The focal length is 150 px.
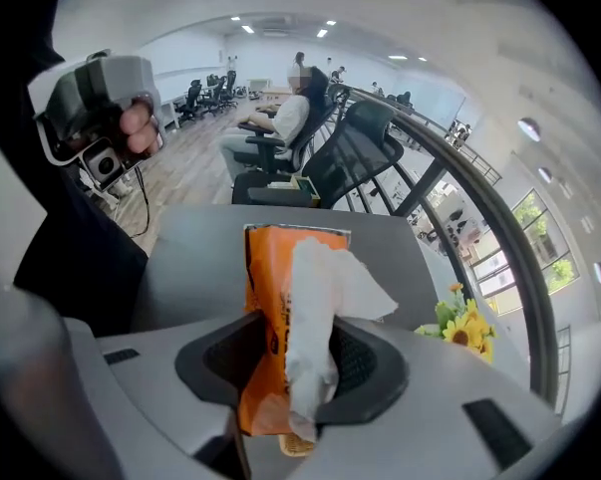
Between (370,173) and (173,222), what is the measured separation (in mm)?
767

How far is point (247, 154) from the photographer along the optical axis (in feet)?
3.440

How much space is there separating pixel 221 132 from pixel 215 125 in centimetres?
56.4

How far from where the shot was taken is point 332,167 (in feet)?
2.621

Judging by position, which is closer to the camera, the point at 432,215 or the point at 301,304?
the point at 301,304

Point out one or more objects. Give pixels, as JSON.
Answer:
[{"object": "white tissue", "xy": [314, 297]}, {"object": "pack", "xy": [261, 287]}, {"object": "wicker holder", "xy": [298, 444]}]

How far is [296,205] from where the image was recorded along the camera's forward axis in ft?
1.695

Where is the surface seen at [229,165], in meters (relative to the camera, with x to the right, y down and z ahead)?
(-0.592, -0.628, 1.118)

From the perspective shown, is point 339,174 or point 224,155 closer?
point 339,174

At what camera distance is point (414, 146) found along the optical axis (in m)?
3.356

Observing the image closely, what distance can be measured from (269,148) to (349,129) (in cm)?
48.8

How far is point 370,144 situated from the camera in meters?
0.614

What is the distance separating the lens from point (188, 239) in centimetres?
32.9

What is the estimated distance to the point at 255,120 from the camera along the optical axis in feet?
2.608

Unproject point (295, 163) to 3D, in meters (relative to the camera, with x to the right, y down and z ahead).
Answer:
(-0.036, -0.598, 1.104)

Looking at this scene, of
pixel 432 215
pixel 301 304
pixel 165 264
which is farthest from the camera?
pixel 432 215

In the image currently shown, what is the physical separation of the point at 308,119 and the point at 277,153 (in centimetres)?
33.8

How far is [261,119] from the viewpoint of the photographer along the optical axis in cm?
80.1
